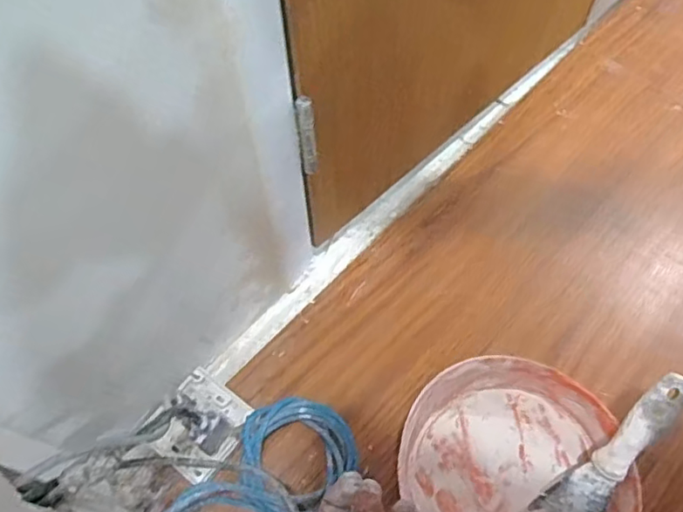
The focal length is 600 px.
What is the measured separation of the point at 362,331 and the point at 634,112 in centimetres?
46.6

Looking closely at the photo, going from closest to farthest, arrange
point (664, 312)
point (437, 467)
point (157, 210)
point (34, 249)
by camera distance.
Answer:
1. point (34, 249)
2. point (157, 210)
3. point (437, 467)
4. point (664, 312)

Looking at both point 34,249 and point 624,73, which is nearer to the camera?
point 34,249

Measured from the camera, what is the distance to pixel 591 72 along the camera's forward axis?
800 mm

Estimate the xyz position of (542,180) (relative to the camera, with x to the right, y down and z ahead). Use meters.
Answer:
(0.241, -0.090, 0.715)

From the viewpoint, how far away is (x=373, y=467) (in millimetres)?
553

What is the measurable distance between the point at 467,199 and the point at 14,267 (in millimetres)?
486

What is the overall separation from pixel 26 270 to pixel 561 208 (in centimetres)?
56.0

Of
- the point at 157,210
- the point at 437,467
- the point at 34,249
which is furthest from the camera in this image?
the point at 437,467

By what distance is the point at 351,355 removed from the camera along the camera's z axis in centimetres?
61.3

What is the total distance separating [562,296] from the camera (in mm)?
654

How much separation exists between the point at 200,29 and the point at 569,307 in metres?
0.480

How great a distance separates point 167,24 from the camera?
33.9 centimetres

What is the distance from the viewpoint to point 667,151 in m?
0.744

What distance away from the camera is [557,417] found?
0.572 meters

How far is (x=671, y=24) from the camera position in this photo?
83.5 centimetres

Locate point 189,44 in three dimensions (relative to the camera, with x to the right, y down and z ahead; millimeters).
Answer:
(-87, -122, 359)

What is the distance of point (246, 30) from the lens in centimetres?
38.9

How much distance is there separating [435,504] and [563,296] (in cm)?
27.0

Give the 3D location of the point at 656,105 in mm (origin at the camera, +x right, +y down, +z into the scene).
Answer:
(409, -195, 774)

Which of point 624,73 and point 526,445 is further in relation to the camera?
point 624,73

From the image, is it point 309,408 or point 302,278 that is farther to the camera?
point 302,278

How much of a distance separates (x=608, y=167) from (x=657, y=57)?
204 millimetres
